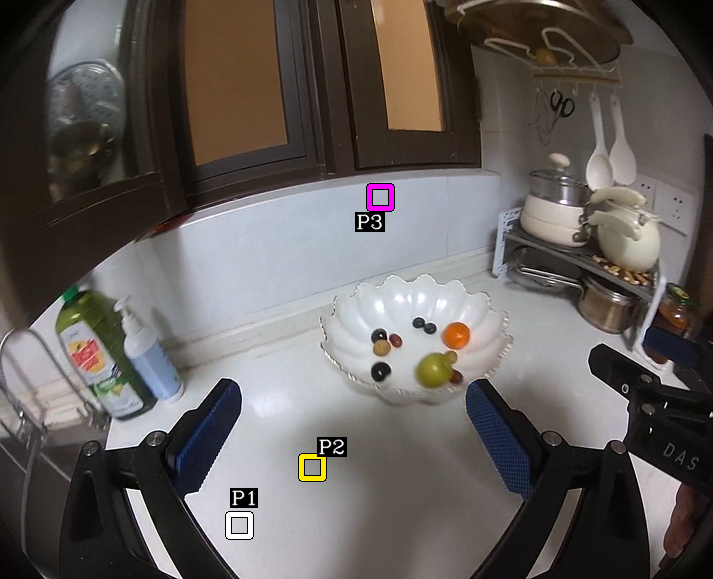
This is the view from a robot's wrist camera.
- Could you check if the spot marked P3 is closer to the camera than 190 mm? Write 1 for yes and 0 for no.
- 0
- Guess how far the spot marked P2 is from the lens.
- It's 277 mm away.
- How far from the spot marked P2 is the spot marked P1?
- Around 117 mm, point to point.
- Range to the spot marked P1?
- Somewhere near 206 mm.
